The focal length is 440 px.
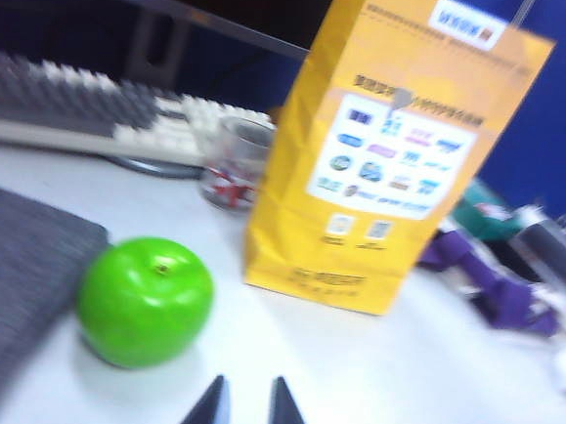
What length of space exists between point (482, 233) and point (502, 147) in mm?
395

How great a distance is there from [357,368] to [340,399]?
42mm

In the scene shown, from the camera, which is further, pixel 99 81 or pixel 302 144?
pixel 99 81

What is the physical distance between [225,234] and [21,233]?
19.1cm

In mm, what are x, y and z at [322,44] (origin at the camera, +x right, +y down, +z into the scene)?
(29, -126, 331)

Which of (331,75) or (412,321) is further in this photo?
(412,321)

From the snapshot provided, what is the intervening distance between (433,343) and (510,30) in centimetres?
29.2

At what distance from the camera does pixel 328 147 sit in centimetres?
33.9

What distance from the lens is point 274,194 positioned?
379 millimetres

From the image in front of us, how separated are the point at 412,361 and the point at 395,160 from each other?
18.8 cm

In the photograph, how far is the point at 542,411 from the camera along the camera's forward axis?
0.417 metres

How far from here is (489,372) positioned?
1.439ft

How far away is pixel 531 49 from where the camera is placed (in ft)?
1.035

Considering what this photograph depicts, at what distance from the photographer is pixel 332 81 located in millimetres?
316

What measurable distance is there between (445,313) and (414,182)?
213mm

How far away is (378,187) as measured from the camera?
1.172 feet

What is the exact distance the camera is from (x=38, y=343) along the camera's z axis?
26.2 cm

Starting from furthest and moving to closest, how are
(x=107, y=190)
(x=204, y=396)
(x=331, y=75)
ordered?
1. (x=107, y=190)
2. (x=331, y=75)
3. (x=204, y=396)

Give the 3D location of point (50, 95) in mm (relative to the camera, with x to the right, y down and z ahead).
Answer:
(-244, -123, 474)

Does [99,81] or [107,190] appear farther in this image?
[99,81]

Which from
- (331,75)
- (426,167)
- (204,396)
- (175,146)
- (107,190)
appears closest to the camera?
(204,396)

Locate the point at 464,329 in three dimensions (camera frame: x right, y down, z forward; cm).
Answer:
(20.1, 13.0, 49.0)

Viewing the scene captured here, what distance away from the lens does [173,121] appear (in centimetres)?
55.1
